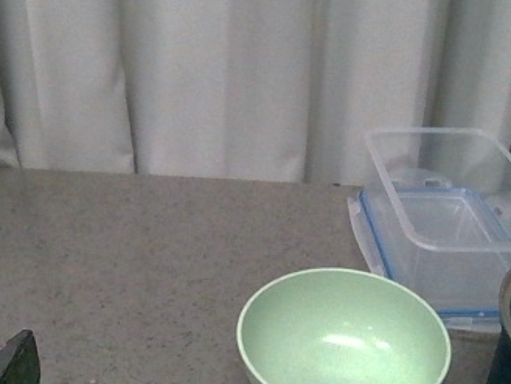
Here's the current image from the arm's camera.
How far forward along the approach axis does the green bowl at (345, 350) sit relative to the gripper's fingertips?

25.5 cm

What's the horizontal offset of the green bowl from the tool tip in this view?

right 7.3 cm

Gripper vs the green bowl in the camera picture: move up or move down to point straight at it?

down

